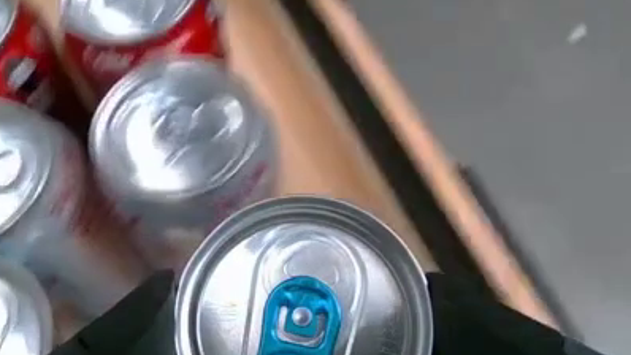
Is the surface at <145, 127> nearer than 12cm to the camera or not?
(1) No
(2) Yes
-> (1) No
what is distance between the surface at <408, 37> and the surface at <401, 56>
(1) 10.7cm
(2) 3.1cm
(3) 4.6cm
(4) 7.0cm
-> (4) 7.0cm
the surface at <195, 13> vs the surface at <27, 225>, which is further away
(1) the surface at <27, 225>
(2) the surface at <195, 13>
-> (2) the surface at <195, 13>
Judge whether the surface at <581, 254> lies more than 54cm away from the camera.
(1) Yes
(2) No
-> (1) Yes
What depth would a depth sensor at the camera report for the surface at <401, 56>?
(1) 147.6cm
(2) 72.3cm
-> (1) 147.6cm
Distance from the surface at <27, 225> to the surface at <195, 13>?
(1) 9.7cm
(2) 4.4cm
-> (1) 9.7cm
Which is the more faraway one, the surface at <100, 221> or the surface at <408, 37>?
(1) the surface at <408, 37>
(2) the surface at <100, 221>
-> (1) the surface at <408, 37>
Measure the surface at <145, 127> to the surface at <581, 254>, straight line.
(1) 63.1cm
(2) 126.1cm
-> (2) 126.1cm
